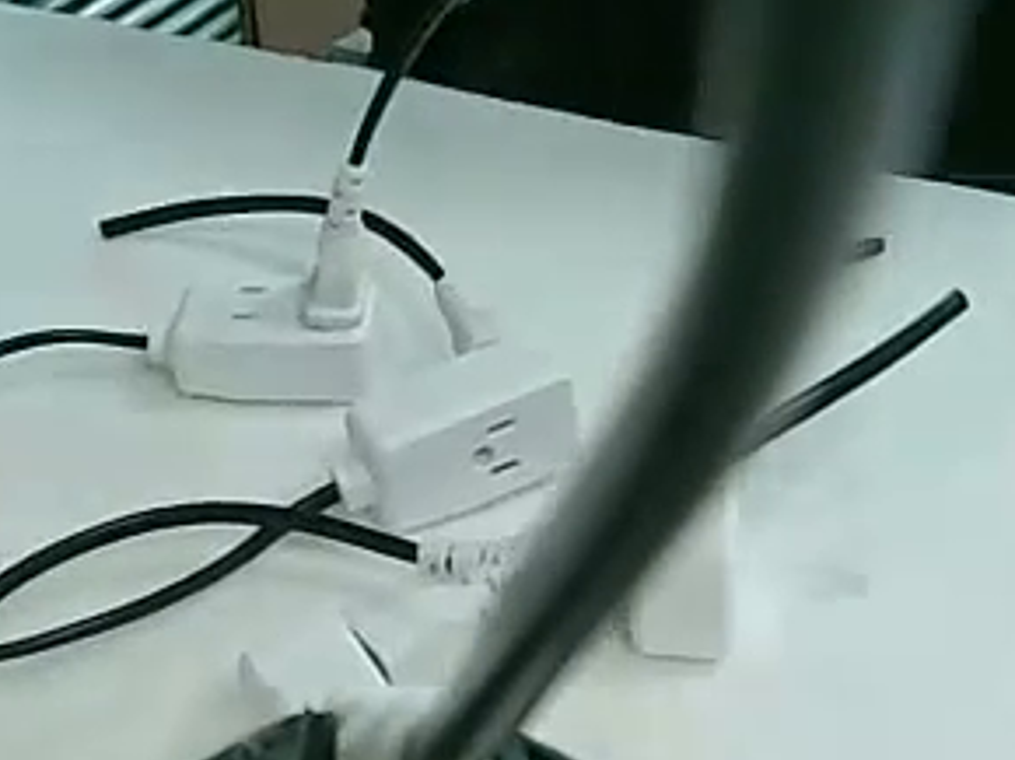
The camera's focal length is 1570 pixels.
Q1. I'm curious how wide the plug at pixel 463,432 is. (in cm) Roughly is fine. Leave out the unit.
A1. 3

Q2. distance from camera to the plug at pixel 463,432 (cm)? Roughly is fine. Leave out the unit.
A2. 34

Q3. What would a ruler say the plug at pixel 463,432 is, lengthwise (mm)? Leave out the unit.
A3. 54

